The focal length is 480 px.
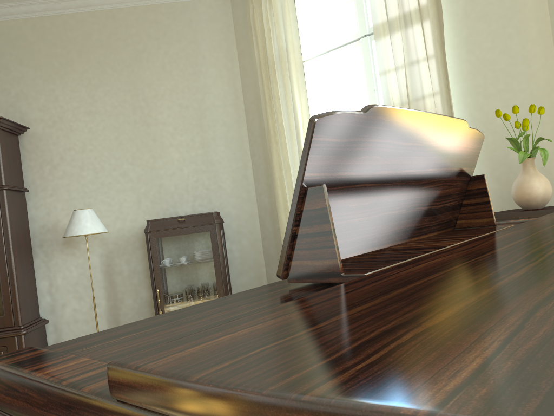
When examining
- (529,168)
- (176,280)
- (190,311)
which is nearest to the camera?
(190,311)

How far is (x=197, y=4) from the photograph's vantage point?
15.5 feet

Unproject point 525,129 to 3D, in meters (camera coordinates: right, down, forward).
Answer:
(1.45, -0.45, 2.79)

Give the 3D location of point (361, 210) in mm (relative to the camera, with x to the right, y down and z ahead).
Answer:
(156, 5, 887)

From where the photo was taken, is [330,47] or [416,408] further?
[330,47]

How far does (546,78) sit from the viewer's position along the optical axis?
9.72 ft

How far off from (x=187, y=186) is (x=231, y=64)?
128cm

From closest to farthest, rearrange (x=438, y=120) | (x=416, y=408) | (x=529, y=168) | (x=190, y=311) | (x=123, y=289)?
(x=416, y=408) < (x=190, y=311) < (x=438, y=120) < (x=529, y=168) < (x=123, y=289)

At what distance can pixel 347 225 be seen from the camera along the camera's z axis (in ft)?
2.85

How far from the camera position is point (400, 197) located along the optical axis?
989 millimetres

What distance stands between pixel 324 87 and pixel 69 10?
2.59m

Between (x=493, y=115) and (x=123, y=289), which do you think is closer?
(x=493, y=115)

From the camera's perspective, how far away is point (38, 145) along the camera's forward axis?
15.2 feet

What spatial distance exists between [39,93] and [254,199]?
2.32 meters

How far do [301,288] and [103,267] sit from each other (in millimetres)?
4275

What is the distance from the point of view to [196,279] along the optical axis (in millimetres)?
4127

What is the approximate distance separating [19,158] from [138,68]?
1.39 m

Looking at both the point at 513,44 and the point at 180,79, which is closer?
the point at 513,44

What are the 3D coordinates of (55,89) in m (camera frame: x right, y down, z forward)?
(-2.15, -1.15, 4.65)

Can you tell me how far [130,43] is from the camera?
4.70m

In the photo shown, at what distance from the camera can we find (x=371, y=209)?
0.91 m

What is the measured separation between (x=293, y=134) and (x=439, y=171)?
3049 millimetres

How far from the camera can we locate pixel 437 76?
325 cm
